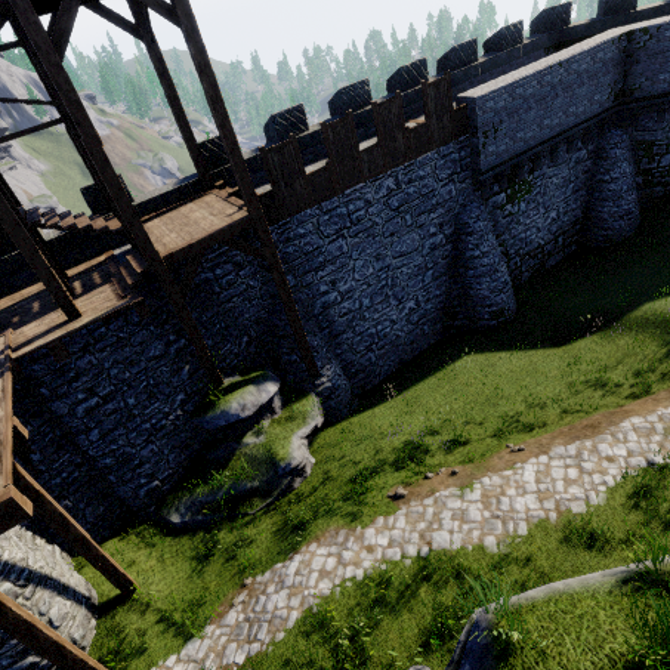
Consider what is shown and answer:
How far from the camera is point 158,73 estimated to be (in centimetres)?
1384

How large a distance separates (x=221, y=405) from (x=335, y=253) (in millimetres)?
6347

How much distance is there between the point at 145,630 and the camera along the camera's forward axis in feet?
37.2

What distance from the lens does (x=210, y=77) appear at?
11.1m

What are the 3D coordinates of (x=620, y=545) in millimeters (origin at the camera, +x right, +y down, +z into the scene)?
(5960, 4381, 9771)

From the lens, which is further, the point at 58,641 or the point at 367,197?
the point at 367,197

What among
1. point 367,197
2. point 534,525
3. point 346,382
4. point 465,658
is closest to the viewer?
point 465,658

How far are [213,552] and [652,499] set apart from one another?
35.8 feet

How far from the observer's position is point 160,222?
47.9 ft

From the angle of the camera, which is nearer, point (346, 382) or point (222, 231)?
point (222, 231)

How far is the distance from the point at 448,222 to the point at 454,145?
2.77 metres

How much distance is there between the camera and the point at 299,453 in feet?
47.4

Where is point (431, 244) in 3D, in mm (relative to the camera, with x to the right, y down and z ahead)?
(3731, -3494, 18372)

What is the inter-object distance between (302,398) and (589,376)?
9.47 meters

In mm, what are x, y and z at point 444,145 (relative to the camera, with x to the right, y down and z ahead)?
(3881, -6700, 16848)

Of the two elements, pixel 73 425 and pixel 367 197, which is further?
pixel 367 197

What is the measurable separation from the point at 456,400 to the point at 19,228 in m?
13.3

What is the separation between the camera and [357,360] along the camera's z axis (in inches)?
737

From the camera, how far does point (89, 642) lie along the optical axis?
1110cm

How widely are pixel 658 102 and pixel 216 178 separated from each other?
1844 centimetres

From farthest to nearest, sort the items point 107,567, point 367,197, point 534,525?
point 367,197 > point 107,567 > point 534,525

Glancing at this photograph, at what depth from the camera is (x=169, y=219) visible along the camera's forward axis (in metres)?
14.6

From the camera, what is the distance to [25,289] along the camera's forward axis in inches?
580
